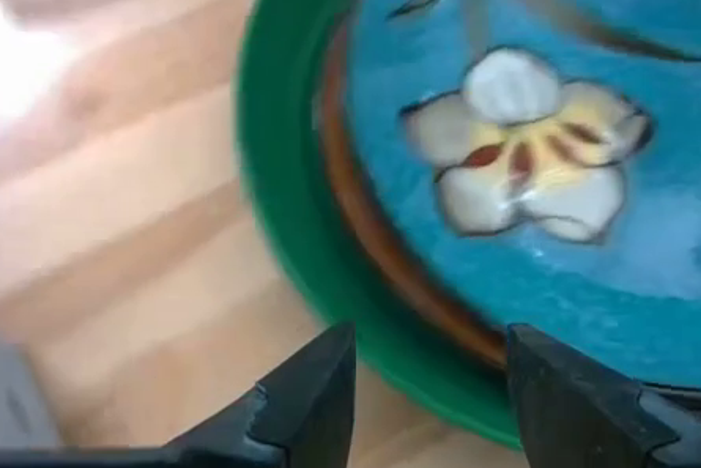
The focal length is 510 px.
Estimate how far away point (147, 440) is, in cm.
17.5
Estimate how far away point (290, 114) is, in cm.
16.1
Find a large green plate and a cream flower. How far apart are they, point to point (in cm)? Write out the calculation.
Large green plate: pixel (407, 350), depth: about 14.8 cm
Cream flower: pixel (526, 137), depth: about 17.7 cm
Gap across the image: about 8.1 cm
Depth gap = 17.7 - 14.8 = 2.9 cm
Total distance = sqrt(gap across the image^2 + depth gap^2) = sqrt(8.1^2 + 2.9^2) = 8.6 cm
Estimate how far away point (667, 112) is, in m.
0.180
